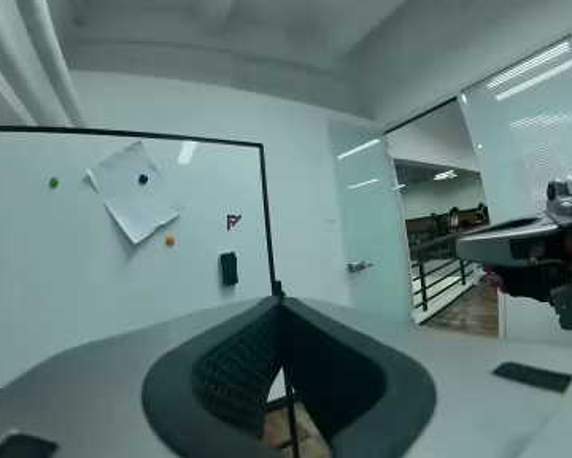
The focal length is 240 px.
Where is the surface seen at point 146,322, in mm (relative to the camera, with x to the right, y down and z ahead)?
(-444, 317, 716)

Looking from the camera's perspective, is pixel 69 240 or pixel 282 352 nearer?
pixel 282 352

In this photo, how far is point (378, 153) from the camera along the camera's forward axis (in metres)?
2.477

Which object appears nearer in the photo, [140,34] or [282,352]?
[282,352]

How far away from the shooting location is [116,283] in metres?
0.677

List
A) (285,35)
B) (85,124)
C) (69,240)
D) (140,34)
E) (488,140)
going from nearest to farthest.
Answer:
(69,240)
(85,124)
(140,34)
(488,140)
(285,35)

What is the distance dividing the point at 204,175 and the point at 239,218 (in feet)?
0.684

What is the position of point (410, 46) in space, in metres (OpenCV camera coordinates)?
(1.365, -1.876, 1.918)

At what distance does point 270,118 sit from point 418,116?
5.257 ft

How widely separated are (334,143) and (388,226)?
103.8 centimetres

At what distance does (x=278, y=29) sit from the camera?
79.67 inches

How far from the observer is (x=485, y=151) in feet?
5.460

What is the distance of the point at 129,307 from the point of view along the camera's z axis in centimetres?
69.3

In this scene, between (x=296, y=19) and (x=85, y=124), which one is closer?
(x=85, y=124)

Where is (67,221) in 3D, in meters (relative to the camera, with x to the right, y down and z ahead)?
(-0.681, 0.008, 0.601)

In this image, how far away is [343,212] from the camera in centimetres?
214.8

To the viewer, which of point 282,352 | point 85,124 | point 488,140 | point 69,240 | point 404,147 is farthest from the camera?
point 404,147

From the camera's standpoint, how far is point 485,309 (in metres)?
2.770

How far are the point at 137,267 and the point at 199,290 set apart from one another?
220 mm

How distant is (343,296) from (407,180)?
168.9 cm

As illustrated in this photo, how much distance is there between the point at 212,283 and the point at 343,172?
1732 mm

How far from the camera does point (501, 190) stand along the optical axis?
1.615m

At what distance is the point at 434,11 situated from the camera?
156.0 centimetres
